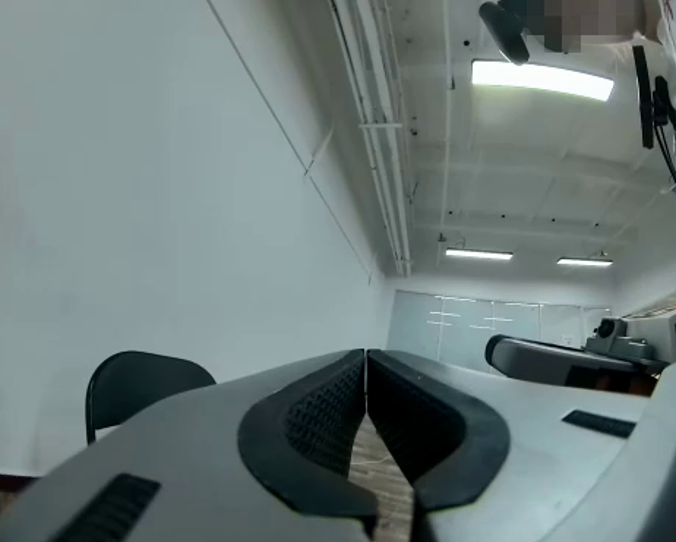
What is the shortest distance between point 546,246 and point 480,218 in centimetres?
156.8

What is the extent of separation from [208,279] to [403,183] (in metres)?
1.976

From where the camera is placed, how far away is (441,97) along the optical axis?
1734mm

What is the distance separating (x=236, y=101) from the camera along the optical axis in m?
0.843

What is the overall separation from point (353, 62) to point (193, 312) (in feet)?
5.620

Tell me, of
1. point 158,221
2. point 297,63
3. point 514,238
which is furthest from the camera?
point 514,238

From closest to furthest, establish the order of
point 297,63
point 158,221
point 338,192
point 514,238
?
point 158,221 → point 297,63 → point 338,192 → point 514,238

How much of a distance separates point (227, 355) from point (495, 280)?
430.0cm

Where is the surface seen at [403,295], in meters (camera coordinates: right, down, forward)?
(1.244, 0.481, 4.138)

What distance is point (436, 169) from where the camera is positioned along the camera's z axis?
2.648 m

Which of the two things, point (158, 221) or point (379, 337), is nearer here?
point (158, 221)

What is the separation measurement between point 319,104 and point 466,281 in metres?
3.782

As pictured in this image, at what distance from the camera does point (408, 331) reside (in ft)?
12.792

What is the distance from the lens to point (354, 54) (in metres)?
1.031

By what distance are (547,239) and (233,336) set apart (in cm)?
476.0

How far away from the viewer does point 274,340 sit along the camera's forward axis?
4.681ft

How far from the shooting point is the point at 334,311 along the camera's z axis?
7.351 ft

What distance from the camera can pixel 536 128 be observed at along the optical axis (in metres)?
1.581

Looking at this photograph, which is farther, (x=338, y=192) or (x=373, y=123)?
(x=338, y=192)

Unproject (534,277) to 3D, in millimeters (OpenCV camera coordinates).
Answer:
(3690, 223, 3263)

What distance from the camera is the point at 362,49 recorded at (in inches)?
40.36

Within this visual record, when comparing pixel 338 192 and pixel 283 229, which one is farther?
pixel 338 192

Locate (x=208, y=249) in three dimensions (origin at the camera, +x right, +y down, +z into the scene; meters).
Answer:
(-0.578, -0.084, 0.922)
